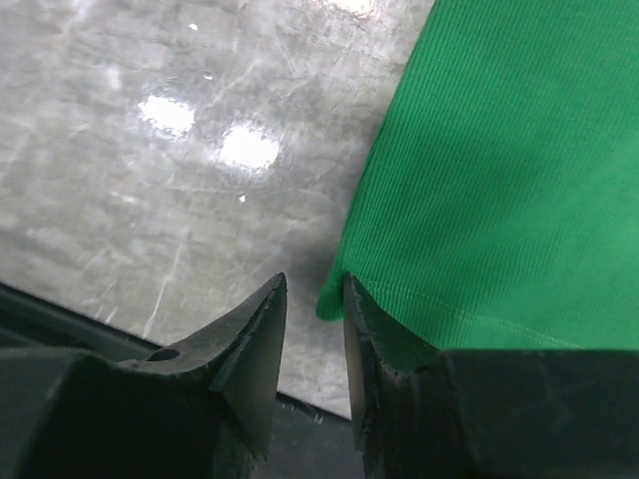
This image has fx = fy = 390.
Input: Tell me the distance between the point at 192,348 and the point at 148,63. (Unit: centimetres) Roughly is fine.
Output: 11
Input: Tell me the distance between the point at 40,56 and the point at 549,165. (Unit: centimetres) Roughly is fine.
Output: 18
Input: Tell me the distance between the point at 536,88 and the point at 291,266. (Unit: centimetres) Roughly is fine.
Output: 11
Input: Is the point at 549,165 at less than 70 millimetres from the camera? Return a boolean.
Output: False
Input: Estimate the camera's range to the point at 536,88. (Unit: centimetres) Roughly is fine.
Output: 13
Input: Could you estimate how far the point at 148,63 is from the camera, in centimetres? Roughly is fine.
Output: 13
